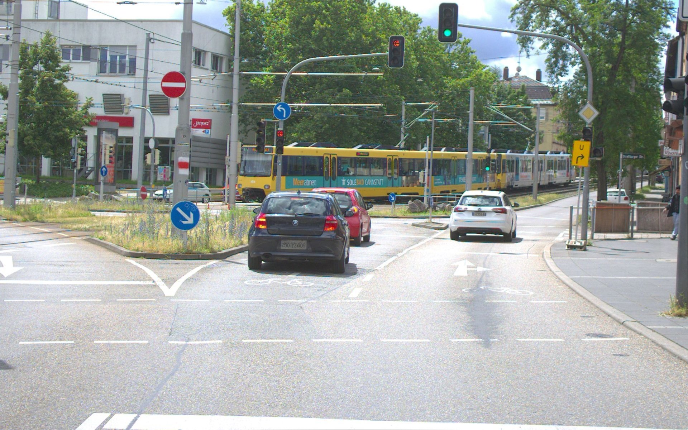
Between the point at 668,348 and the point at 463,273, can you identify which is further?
the point at 463,273

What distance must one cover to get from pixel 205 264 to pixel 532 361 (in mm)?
11566

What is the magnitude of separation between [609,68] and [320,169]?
71.8ft

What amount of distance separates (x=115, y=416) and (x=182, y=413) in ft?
1.45

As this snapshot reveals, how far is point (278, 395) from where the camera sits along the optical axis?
29.5ft

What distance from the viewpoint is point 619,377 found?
10366 mm

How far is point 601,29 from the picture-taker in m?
57.0

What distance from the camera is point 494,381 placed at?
32.7ft

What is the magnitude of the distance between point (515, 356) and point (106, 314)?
16.7 feet

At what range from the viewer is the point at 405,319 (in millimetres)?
14359

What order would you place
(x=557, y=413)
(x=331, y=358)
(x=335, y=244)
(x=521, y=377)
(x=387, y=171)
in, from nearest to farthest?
(x=557, y=413)
(x=521, y=377)
(x=331, y=358)
(x=335, y=244)
(x=387, y=171)

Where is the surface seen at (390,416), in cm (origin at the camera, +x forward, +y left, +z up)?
(830, -33, -138)

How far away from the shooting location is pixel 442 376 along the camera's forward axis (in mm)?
10203

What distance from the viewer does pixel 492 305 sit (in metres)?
16.4

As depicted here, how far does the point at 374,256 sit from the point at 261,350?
15.6 metres

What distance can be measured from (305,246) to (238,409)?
1246 centimetres

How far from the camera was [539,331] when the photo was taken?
1352 cm

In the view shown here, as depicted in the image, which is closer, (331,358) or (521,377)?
(521,377)

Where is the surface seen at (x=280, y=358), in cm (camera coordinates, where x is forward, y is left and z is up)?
(1083, 54, -130)

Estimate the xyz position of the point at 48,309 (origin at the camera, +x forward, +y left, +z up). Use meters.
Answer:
(14.68, 3.50, -1.17)

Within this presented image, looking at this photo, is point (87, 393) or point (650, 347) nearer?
point (87, 393)

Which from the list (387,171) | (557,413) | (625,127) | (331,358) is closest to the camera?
(557,413)

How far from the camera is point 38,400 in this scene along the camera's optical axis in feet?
28.6
